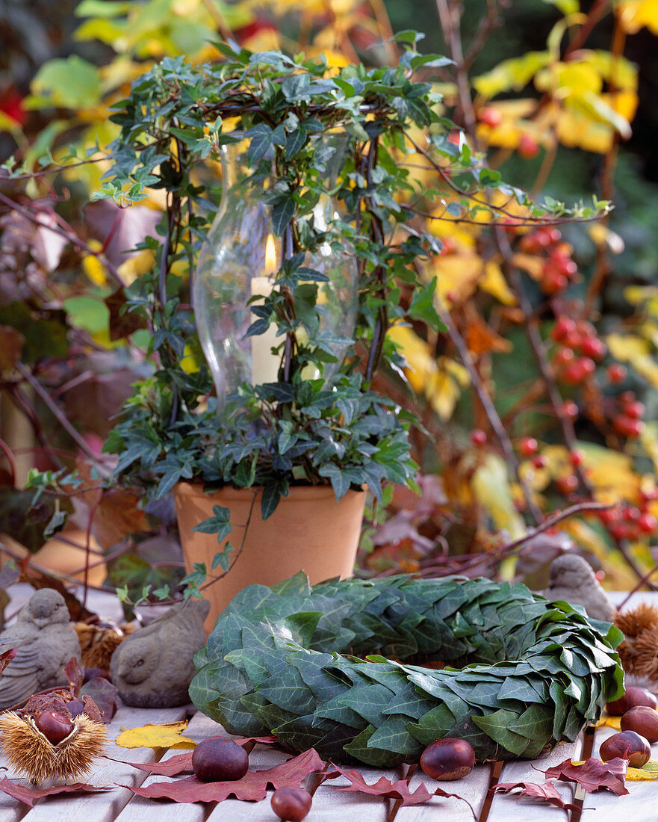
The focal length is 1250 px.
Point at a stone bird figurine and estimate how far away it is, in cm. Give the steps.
Position in the image: (161, 657)
Edge pixels: (128, 705), (203, 599)
Span in pixels = sqrt((203 - 128)^2 + (705 - 599)^2) = 130 px
Actual span ≈ 9.0 cm
Depth = focal length * actual span / span in pixels = 1250 * 9.0 / 130 = 86.5 cm
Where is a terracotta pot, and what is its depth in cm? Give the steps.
Position in the image: (273, 539)
Edge pixels: (181, 542), (359, 530)
Span in pixels = sqrt((359 - 181)^2 + (542 - 530)^2) = 178 px
Actual span ≈ 13.3 cm
Depth = focal length * actual span / span in pixels = 1250 * 13.3 / 178 = 93.4 cm
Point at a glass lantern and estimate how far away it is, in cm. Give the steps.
Position in the image: (256, 270)
Edge pixels: (252, 384), (320, 137)
Span in pixels = sqrt((320 - 252)^2 + (384 - 137)^2) = 256 px
Actual span ≈ 19.2 cm
Depth = focal length * actual span / span in pixels = 1250 * 19.2 / 256 = 93.8 cm
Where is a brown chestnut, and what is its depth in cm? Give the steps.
Position in the image: (447, 758)
Edge pixels: (420, 762), (474, 755)
Span in pixels = sqrt((474 - 420)^2 + (762 - 755)^2) = 54 px
Actual span ≈ 3.2 cm
Depth = focal length * actual span / span in pixels = 1250 * 3.2 / 54 = 74.1 cm
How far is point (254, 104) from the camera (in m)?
0.891
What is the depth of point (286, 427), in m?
0.890
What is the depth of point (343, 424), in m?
0.927
